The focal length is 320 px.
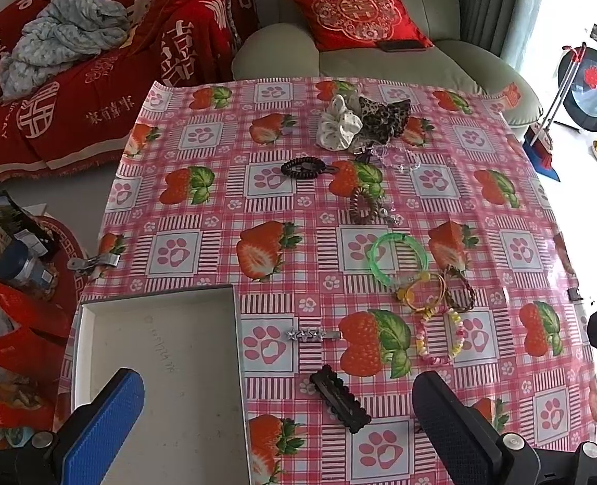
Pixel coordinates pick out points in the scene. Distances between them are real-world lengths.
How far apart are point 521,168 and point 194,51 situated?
3.176 ft

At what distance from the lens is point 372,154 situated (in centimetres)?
49.5

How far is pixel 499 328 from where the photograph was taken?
347mm

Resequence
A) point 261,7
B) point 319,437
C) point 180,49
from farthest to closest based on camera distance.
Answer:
point 261,7 > point 180,49 > point 319,437

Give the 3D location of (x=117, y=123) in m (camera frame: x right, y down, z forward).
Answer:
(-0.692, -0.490, 1.052)

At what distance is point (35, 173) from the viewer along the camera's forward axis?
3.762ft

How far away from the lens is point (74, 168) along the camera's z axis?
1180 millimetres

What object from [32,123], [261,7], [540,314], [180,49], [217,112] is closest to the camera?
[540,314]

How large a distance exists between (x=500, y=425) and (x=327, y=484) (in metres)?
0.220

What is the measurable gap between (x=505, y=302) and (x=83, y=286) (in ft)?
2.636

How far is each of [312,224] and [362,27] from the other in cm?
89.0

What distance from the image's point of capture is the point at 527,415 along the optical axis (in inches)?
11.20

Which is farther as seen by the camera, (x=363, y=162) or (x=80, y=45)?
(x=80, y=45)

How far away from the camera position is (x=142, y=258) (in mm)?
409

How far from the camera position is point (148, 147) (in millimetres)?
530

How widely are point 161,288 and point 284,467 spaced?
26.5 cm

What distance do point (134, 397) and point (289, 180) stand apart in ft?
1.328

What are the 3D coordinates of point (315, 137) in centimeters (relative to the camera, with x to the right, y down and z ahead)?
(3.0, -17.4, 51.1)

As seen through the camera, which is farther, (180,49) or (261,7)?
(261,7)

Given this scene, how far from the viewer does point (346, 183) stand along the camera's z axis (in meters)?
0.466

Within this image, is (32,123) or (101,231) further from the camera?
(32,123)

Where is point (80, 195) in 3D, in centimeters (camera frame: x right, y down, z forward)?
(-94.2, -23.2, 116.1)

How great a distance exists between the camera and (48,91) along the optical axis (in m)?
0.943
